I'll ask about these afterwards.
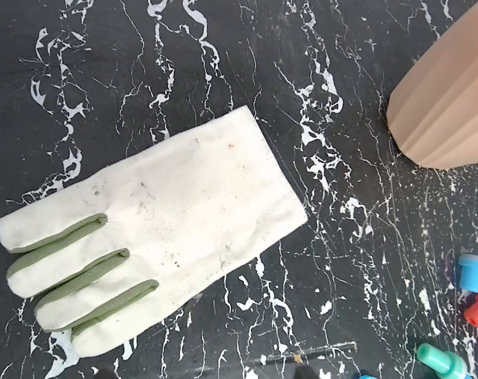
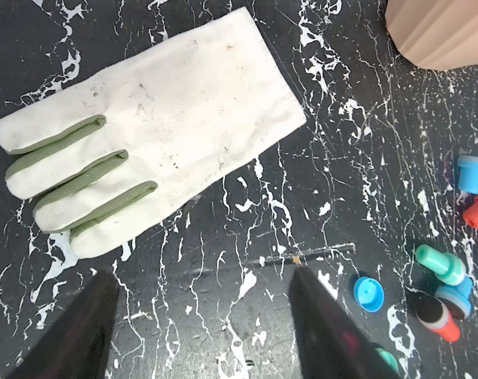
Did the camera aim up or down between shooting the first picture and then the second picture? Down
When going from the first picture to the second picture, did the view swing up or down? Down
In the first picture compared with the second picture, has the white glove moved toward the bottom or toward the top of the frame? Toward the bottom
